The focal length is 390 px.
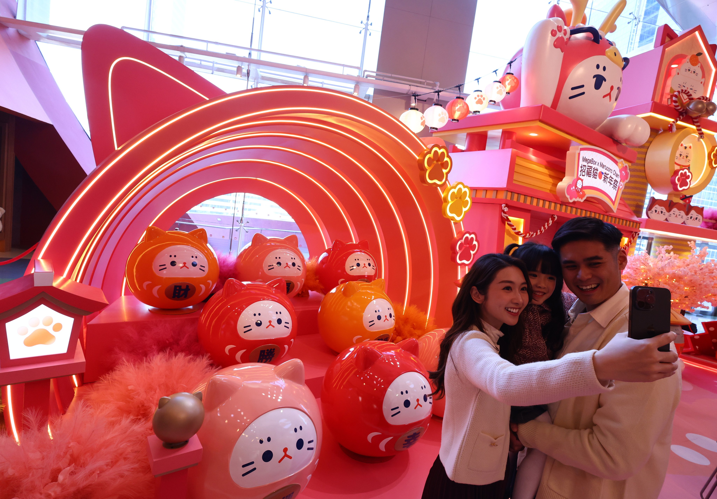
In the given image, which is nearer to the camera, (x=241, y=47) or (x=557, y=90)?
(x=557, y=90)

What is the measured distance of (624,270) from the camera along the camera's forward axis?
265 inches

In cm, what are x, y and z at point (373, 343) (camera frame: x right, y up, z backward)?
(11, -71, -297)

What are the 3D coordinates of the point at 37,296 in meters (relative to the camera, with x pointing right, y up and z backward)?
(-1.62, -0.24, -1.98)

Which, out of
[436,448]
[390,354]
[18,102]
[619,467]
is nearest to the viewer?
[619,467]

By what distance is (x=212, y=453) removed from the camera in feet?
6.41

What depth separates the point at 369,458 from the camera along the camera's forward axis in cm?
312

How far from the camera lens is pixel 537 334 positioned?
183 centimetres

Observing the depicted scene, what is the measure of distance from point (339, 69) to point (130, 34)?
7.46 m

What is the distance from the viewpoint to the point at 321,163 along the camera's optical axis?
19.0ft

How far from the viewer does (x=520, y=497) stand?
167 cm

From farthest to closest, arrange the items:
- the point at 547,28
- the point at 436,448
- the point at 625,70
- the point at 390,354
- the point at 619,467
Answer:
the point at 625,70 → the point at 547,28 → the point at 436,448 → the point at 390,354 → the point at 619,467

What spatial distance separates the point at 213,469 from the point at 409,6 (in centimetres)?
1155

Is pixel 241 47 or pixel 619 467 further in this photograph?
pixel 241 47

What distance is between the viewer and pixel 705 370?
6.96 meters

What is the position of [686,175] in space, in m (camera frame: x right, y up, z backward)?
(7.58, 1.70, -9.09)

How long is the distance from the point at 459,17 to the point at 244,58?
19.9 feet

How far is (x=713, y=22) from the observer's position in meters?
11.1

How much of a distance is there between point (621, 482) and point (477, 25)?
12.4 metres

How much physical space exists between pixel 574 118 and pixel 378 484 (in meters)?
6.40

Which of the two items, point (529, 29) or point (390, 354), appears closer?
point (390, 354)

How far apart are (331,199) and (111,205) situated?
13.5 feet

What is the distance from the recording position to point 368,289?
4.12 meters
